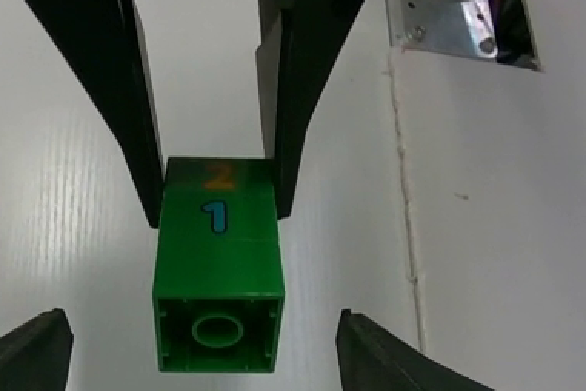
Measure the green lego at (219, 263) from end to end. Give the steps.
Physical size ≈ 6.4 cm
Endpoints: (219, 159), (219, 371)
Size in the image = 371 − 159 = 212 px
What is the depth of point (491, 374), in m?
0.373
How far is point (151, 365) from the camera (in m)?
0.335
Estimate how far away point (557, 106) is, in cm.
46.9
